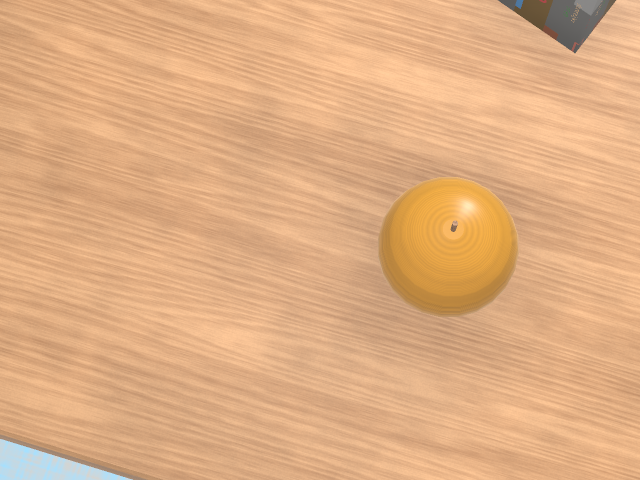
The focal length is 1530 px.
Q: Can you estimate how far point [527, 18] is from point [425, 245] (cm)? Tell me briefly.
A: It comes to 15.9 cm.
Q: For this image, determine the depth of point [490, 113]. I need it in cm. Tell me briefly.
A: Around 77.6 cm.
Q: Does point [52, 130] fall at a range of less than 50 cm from the camera?
A: No.
Q: Quick one: depth of point [425, 245] (cm)? Tell me briefly.
A: The depth is 69.6 cm.
Q: Is distance camera to point [334, 245] smaller than 40 cm?
A: No.
Q: Please report the distance between the lens and point [527, 18]. I need it in cm. Tell me briefly.
A: 78.7 cm or so.
